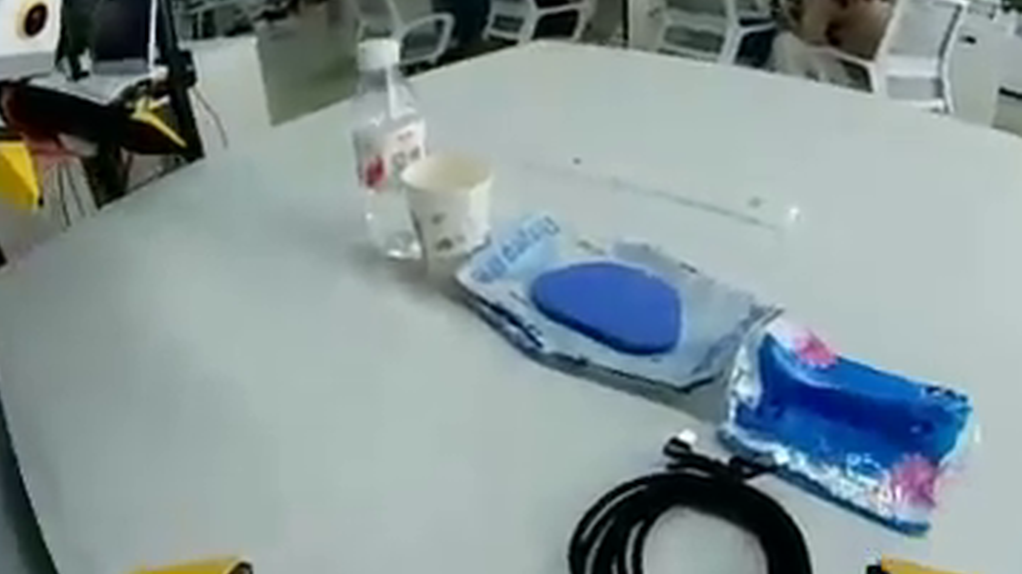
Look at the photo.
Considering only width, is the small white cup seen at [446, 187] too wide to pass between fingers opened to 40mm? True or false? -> True
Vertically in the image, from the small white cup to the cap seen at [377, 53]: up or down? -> Up
